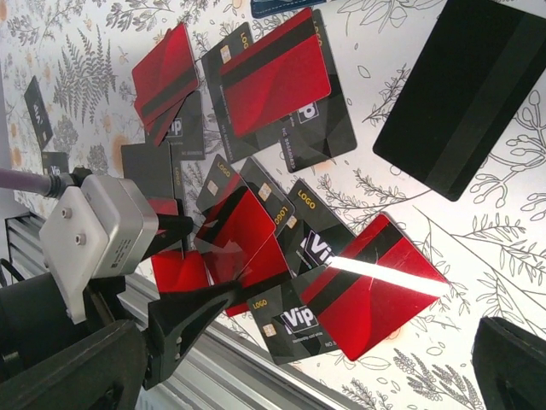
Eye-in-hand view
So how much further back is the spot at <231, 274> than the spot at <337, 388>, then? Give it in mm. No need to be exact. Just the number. 54
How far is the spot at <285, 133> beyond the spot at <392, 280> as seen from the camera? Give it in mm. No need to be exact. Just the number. 39
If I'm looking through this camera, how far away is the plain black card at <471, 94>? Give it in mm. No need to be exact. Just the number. 163
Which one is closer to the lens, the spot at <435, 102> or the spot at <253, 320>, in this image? spot at <435, 102>
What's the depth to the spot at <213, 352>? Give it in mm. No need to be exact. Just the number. 325
